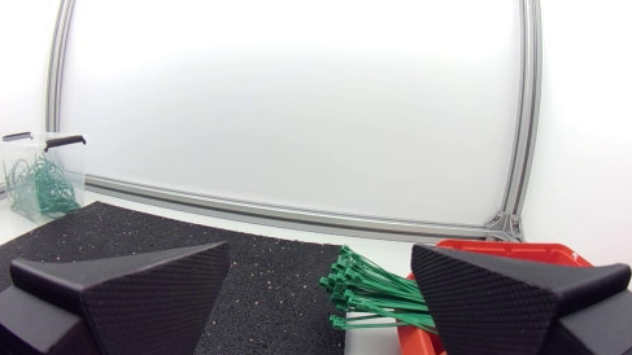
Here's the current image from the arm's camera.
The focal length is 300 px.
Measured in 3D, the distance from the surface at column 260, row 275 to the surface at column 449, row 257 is 14.5 in.
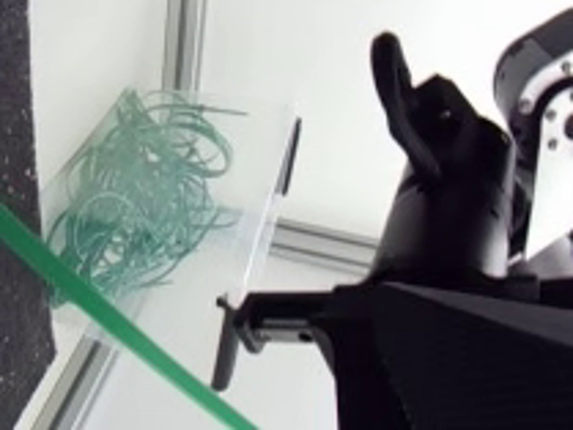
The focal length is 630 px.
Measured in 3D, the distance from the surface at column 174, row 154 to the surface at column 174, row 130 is 1.7 in.
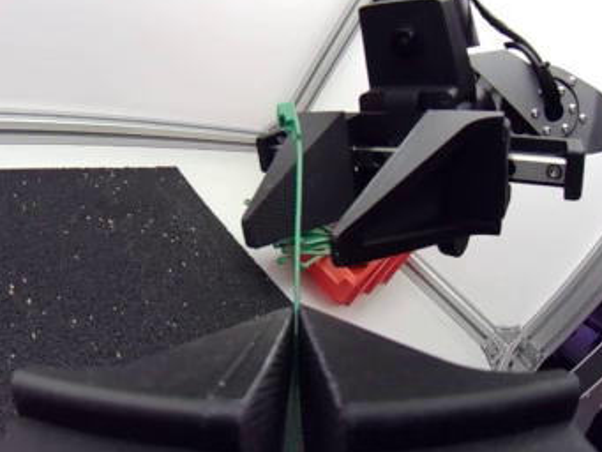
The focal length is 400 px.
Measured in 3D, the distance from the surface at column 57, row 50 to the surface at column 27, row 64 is 2.0 in.
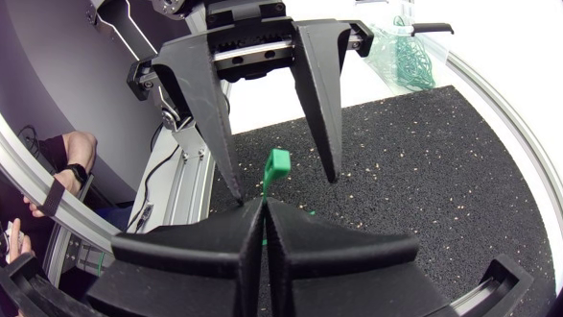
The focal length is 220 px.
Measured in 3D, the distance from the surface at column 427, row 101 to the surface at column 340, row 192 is 11.7 in.
